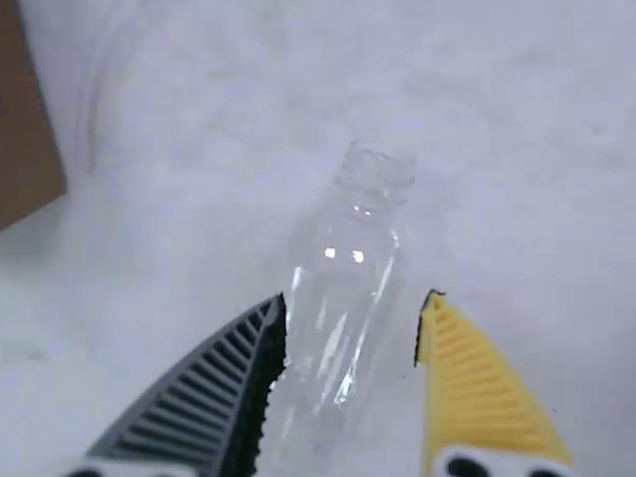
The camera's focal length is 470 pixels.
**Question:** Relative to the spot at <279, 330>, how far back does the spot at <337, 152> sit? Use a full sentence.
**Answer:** The front-to-back separation from the spot at <279, 330> back to the spot at <337, 152> is 0.034 m.

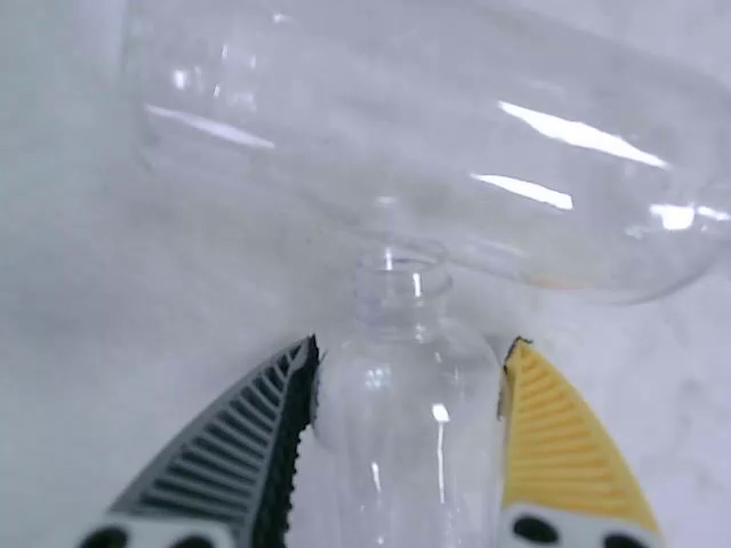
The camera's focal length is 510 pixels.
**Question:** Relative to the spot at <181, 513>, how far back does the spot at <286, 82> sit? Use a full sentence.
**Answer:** The front-to-back separation from the spot at <181, 513> back to the spot at <286, 82> is 0.035 m.

